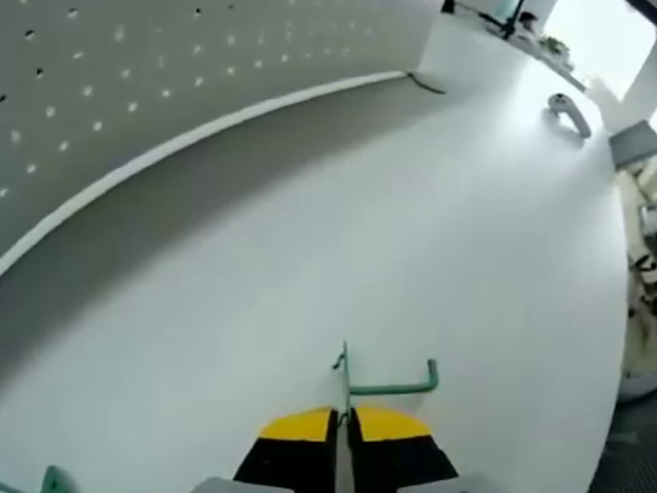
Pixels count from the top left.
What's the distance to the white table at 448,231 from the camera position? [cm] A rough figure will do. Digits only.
20
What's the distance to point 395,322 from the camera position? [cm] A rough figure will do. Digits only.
15
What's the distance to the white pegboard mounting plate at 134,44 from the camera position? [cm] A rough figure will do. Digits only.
12
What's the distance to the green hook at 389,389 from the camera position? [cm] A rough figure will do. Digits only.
13
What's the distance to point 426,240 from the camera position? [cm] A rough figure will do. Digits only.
19
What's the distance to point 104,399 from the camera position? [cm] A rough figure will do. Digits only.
10
